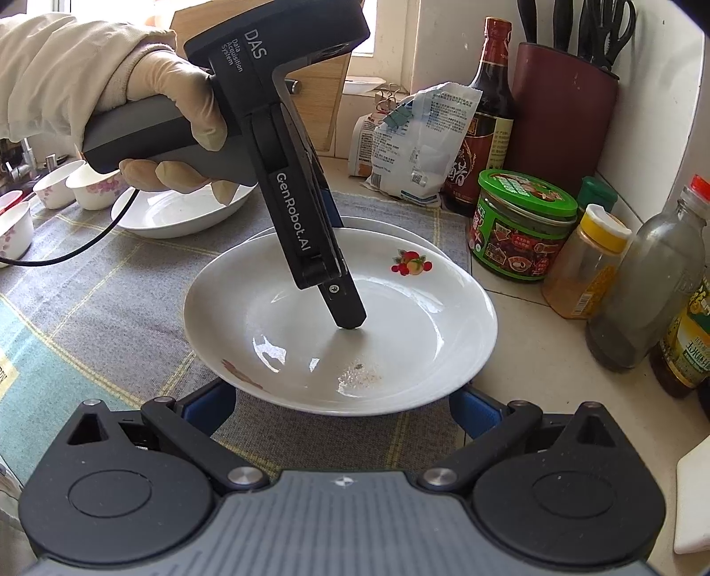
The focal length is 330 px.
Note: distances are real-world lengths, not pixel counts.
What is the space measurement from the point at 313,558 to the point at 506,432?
0.182 ft

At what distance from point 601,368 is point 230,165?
31.3 cm

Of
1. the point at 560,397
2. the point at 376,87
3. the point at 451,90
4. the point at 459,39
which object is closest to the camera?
the point at 560,397

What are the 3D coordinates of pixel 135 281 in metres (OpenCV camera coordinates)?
(-0.192, -0.020, 0.262)

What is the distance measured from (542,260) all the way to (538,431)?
0.781ft

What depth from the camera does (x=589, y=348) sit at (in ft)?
0.74

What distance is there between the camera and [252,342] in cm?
16.0

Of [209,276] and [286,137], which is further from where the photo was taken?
[209,276]

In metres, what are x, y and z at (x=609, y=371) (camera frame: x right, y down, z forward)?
(0.225, 0.058, 0.208)

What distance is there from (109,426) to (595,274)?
0.31 m

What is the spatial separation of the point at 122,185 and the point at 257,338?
377mm

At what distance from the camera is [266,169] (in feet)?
0.42

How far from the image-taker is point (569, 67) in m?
0.21

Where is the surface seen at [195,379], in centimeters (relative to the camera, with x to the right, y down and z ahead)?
(-9.6, 5.0, 19.6)

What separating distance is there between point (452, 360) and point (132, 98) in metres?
0.23

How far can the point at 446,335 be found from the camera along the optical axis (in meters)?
0.16

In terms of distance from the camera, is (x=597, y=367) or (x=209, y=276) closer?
(x=209, y=276)

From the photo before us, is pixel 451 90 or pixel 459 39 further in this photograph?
pixel 459 39

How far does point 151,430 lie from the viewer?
2.89 inches

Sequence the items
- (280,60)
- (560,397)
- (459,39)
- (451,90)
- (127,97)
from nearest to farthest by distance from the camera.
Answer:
1. (280,60)
2. (127,97)
3. (560,397)
4. (451,90)
5. (459,39)

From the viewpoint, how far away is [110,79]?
12.6cm

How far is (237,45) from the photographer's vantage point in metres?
0.10

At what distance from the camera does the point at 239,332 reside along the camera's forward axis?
160 mm
